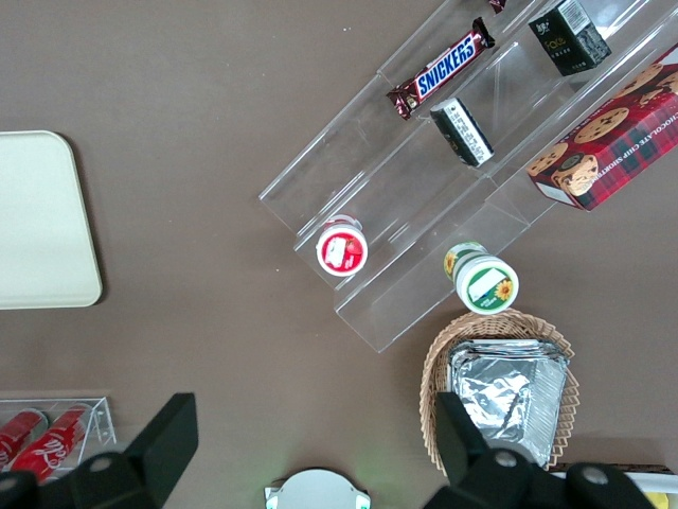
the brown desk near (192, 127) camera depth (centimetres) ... 55.1
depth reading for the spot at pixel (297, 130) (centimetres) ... 55.3
